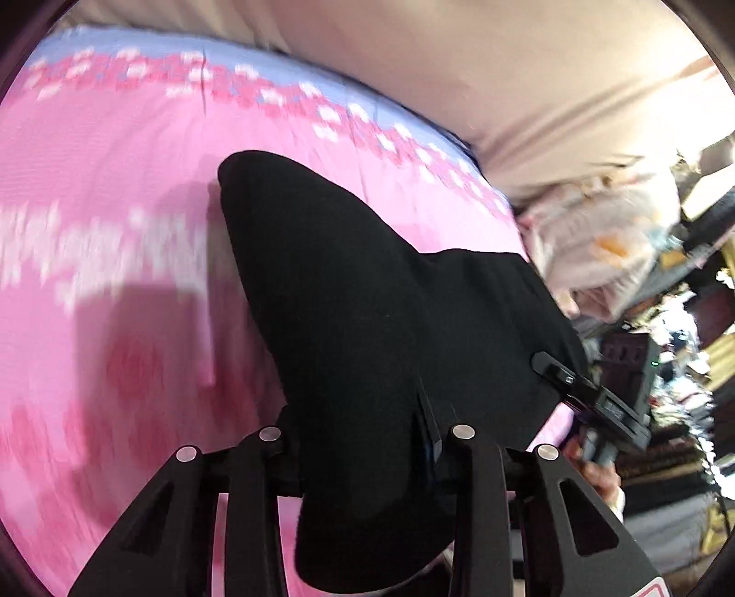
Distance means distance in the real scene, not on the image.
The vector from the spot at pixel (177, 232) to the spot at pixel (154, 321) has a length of 6.6 centimeters.
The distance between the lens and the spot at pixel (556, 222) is 60.4 centimeters.
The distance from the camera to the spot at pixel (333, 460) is 7.0 centimeters.
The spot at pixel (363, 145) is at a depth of 35.2 centimeters.
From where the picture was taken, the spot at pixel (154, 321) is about 13.5 centimeters away.
